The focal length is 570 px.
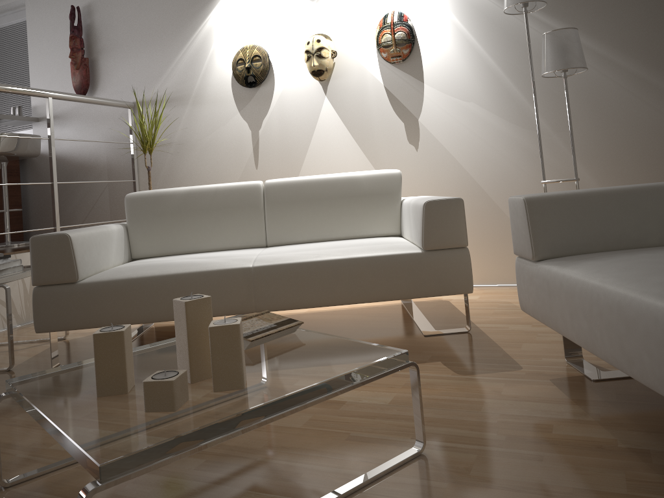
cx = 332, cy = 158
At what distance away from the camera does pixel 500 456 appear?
4.34 ft

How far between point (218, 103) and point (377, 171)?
1685mm

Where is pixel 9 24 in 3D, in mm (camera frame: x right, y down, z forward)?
(-3059, -1263, 5384)

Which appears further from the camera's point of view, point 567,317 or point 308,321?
point 308,321

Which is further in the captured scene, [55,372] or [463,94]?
[463,94]

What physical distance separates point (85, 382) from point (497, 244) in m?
2.56

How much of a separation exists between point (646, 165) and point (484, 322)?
4.35 feet

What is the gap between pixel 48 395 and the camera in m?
1.27

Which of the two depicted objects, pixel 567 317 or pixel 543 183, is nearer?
pixel 567 317

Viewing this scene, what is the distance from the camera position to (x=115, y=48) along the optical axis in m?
4.64

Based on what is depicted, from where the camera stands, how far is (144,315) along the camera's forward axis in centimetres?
226

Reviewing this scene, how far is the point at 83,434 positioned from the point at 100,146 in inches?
157

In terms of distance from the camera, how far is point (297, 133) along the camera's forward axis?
155 inches

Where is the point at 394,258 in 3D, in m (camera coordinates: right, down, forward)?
(0.25, 0.40, 2.29)

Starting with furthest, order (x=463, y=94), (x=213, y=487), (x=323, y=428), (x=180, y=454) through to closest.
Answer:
(x=463, y=94) > (x=323, y=428) > (x=213, y=487) > (x=180, y=454)

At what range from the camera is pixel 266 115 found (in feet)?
13.3

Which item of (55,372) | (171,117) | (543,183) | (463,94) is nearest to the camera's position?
(55,372)

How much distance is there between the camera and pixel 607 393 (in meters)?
1.63

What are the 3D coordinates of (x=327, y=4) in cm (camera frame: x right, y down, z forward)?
(-3, -104, 385)

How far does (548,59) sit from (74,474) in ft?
7.94

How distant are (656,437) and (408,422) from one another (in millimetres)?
600

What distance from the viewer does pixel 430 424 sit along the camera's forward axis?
1.53 meters

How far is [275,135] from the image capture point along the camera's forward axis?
13.1ft
